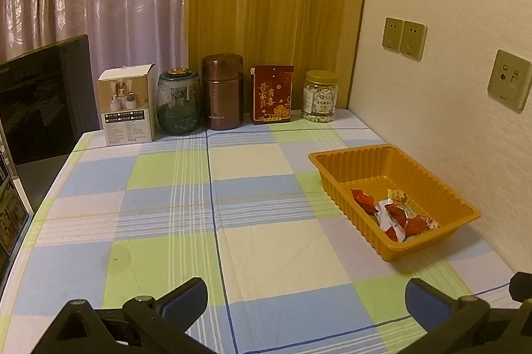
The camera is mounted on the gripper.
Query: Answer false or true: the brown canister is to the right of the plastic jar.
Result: false
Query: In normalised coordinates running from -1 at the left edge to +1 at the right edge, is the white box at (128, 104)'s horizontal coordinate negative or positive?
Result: negative
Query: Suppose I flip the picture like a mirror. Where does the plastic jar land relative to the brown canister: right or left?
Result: left
